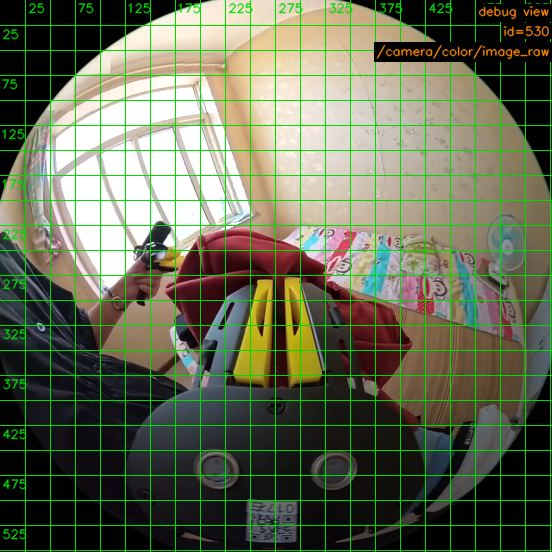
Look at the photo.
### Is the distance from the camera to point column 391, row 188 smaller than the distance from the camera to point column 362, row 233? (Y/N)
Y

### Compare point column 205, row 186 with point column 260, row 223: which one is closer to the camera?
point column 205, row 186

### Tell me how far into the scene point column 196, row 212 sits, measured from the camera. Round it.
1.7 m

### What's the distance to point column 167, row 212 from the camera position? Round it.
1.4 m

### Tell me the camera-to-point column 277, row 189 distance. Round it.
1.9 m

